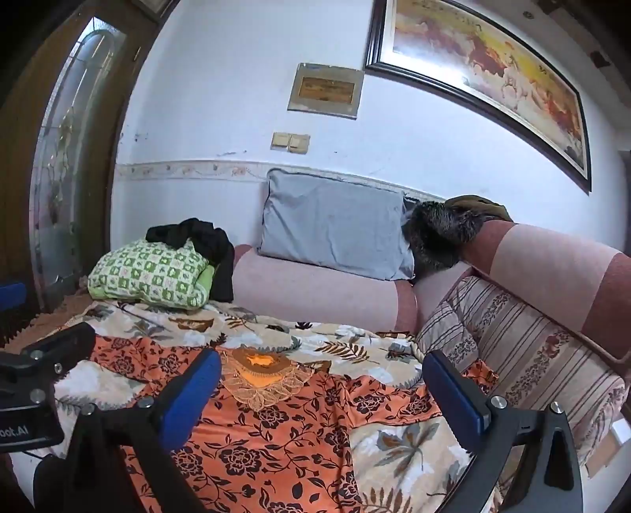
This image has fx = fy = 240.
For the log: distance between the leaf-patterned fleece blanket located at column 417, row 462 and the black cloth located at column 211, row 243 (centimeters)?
94.1cm
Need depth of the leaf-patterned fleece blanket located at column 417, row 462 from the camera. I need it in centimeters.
34.3cm
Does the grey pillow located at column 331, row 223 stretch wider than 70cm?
Nope
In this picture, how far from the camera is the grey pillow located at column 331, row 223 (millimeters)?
948mm
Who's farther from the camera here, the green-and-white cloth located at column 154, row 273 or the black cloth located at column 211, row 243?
The black cloth
